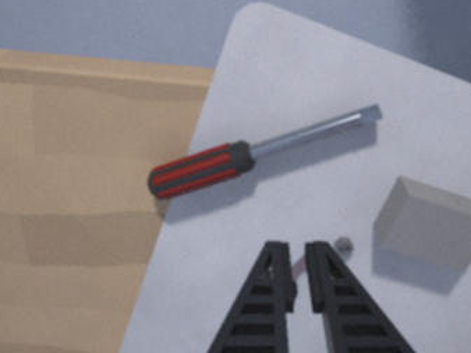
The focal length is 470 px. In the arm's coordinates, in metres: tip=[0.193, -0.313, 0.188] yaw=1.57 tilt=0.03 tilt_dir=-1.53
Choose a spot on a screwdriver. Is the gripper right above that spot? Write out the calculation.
Screwdriver: at (245, 155)
Where the gripper would land: (285, 90)
Offset right in the picture ≈ -0.019 m
Offset up in the picture ≈ -0.029 m
Picture right, in the arm's axes = (cos(yaw), sin(yaw)) = (cos(1.57), sin(1.57)) = (0.001, 1.000)
Picture up, in the arm's axes = (-sin(yaw), cos(yaw)) = (-1.000, 0.001)
Move = offset right × picture right + offset up × picture up = -0.019 × (0.001, 1.000) + (-0.029) × (-1.000, 0.001) = (0.029, -0.019) m
New position = tip + move = (0.193, -0.313) + (0.029, -0.019) = (0.222, -0.332) m
Length of the move = √(0.029² + (-0.019)²) = 0.035 m
Lined up (within 0.02 m)? 0.035 ≥ 0.02, so no
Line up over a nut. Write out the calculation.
Nut: at (343, 250)
Where the gripper would land: (285, 90)
Offset right in the picture ≈ 0.037 m
Offset up in the picture ≈ -0.096 m
Picture right, in the arm's axes = (cos(yaw), sin(yaw)) = (cos(1.57), sin(1.57)) = (0.001, 1.000)
Picture up, in the arm's axes = (-sin(yaw), cos(yaw)) = (-1.000, 0.001)
Move = offset right × picture right + offset up × picture up = 0.037 × (0.001, 1.000) + (-0.096) × (-1.000, 0.001) = (0.096, 0.037) m
New position = tip + move = (0.193, -0.313) + (0.096, 0.037) = (0.289, -0.276) m
Length of the move = √(0.096² + 0.037²) = 0.103 m
Already lined up (within 0.02 m)? 0.103 ≥ 0.02, so no
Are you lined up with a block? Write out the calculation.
Block: at (432, 223)
Where the gripper would land: (285, 90)
Offset right in the picture ≈ 0.078 m
Offset up in the picture ≈ -0.063 m
Picture right, in the arm's axes = (cos(yaw), sin(yaw)) = (cos(1.57), sin(1.57)) = (0.001, 1.000)
Picture up, in the arm's axes = (-sin(yaw), cos(yaw)) = (-1.000, 0.001)
Move = offset right × picture right + offset up × picture up = 0.078 × (0.001, 1.000) + (-0.063) × (-1.000, 0.001) = (0.063, 0.078) m
New position = tip + move = (0.193, -0.313) + (0.063, 0.078) = (0.256, -0.235) m
Length of the move = √(0.063² + 0.078²) = 0.100 m
Lined up (within 0.02 m)? 0.100 ≥ 0.02, so no
